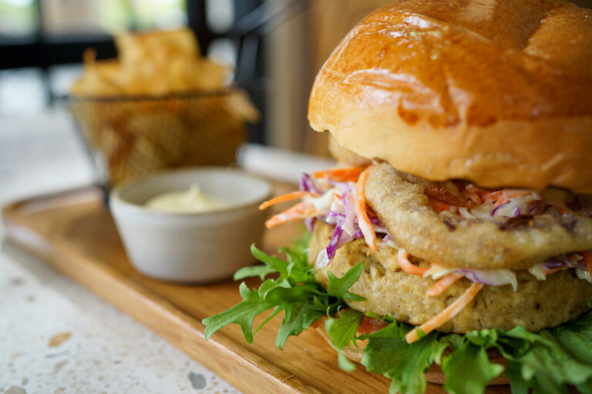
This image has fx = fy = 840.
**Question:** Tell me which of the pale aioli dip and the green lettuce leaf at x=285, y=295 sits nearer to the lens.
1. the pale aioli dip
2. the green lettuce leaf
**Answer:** 2

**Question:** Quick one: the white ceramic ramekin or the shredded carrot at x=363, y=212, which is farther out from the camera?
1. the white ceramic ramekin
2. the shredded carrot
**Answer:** 1

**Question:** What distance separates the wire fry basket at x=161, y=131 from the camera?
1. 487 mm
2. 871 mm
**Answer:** 1

